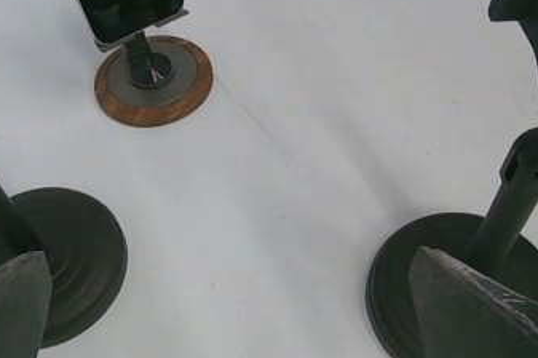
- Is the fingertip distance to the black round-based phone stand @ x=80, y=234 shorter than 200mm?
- No.
